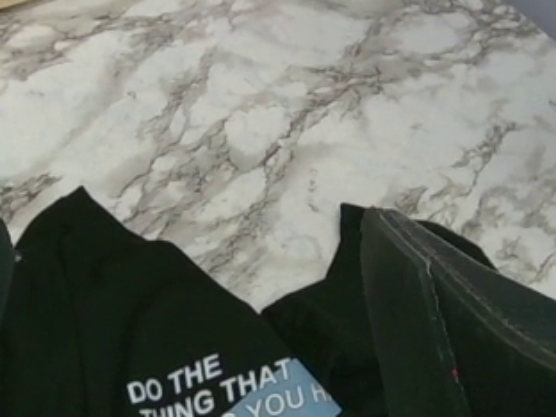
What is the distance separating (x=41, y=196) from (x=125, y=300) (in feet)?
0.41

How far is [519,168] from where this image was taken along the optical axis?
0.67 metres

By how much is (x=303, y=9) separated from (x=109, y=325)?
0.41 metres

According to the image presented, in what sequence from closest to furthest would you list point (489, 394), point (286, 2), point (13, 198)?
point (489, 394)
point (13, 198)
point (286, 2)

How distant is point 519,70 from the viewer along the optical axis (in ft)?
2.44

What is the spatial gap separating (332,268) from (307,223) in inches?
1.66

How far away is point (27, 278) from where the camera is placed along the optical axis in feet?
1.49

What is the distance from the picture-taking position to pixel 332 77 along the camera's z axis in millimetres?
659

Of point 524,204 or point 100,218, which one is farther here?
point 524,204

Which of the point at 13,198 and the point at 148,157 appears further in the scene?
the point at 148,157

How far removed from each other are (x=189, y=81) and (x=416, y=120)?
0.21 m

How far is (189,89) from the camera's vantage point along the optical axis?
0.60 meters

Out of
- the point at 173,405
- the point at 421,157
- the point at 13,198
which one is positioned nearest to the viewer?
the point at 173,405

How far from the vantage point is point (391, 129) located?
64.5 cm

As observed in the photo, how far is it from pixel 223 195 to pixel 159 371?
17.9cm

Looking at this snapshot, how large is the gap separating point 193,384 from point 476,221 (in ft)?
1.03

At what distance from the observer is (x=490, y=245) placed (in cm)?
60.7

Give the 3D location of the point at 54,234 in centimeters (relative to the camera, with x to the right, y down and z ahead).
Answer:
(-15.6, 1.8, 47.8)

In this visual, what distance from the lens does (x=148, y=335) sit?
42.2cm

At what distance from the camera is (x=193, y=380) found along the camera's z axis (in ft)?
1.34

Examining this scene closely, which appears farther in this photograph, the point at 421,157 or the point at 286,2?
the point at 286,2

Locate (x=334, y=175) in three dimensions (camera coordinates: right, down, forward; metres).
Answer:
(0.046, -0.029, 0.597)

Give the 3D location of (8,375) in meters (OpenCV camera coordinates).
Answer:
(-0.160, 0.098, 0.412)
